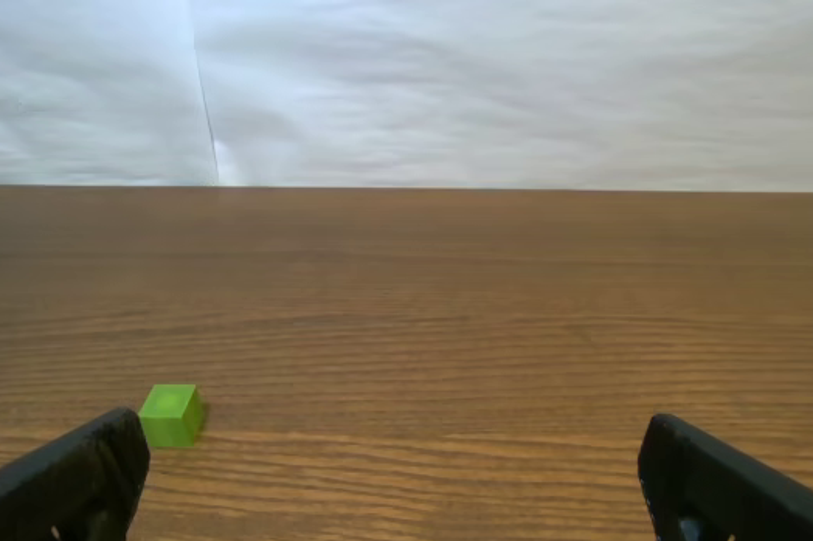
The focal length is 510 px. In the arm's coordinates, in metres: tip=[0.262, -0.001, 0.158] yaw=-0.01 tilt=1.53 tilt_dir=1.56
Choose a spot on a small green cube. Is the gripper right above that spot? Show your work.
Small green cube: at (169, 413)
Going straight down, the gripper lands: below the image
Offset right in the image ≈ -0.128 m
Offset up in the image ≈ 0.138 m
Image right, in the arm's axes = (cos(yaw), sin(yaw)) = (cos(-0.01), sin(-0.01)) = (1.000, -0.010)
Image up, in the arm's axes = (-sin(yaw), cos(yaw)) = (0.010, 1.000)
Move = offset right * image right + offset up * image up = -0.128 * (1.000, -0.010) + 0.138 * (0.010, 1.000) = (-0.127, 0.139) m
Goal = tip + move = (0.262, -0.001) + (-0.127, 0.139) = (0.135, 0.138) m
Length of the move = sqrt((-0.127)^2 + 0.139^2) = 0.188 m
Lined up (within 0.02 m)? 0.188 >= 0.02, so no
